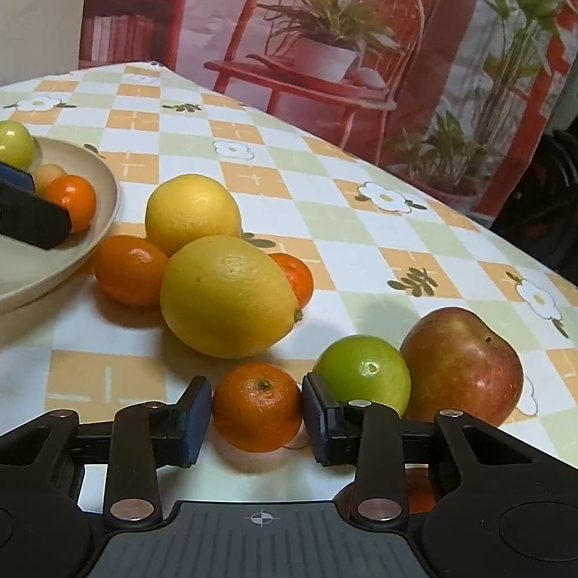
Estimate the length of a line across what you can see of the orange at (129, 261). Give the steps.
True size ≈ 3.5 cm
Endpoints: (121, 304), (135, 236)
Size in the image = √((135 − 121)² + (304 − 236)²) = 69 px
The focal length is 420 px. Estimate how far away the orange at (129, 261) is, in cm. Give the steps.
Depth = focal length × true size / size in the image = 420 × 3.5 / 69 = 21.3 cm
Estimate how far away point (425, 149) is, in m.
1.01
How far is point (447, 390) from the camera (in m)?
0.16
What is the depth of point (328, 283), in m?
0.27
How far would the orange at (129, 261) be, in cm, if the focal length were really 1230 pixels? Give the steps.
Depth = focal length × true size / size in the image = 1230 × 3.5 / 69 = 62.4 cm
